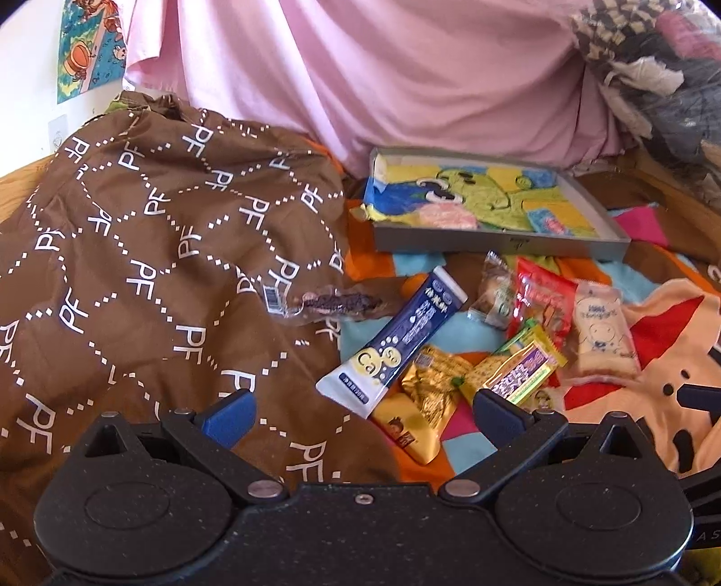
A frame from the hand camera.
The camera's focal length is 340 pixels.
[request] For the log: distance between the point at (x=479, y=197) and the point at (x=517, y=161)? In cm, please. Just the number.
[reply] 15.3
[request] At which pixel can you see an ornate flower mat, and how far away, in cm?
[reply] not in this picture
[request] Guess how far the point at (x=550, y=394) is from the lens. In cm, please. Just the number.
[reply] 28.1
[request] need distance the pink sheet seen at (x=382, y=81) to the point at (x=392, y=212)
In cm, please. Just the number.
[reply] 25.6
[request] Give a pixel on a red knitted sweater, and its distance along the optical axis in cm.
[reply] not visible
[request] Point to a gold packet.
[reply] (x=425, y=403)
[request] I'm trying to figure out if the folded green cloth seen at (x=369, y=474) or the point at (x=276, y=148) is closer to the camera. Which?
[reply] not in the image
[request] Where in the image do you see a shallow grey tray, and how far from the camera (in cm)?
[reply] (x=495, y=246), 36.1 cm
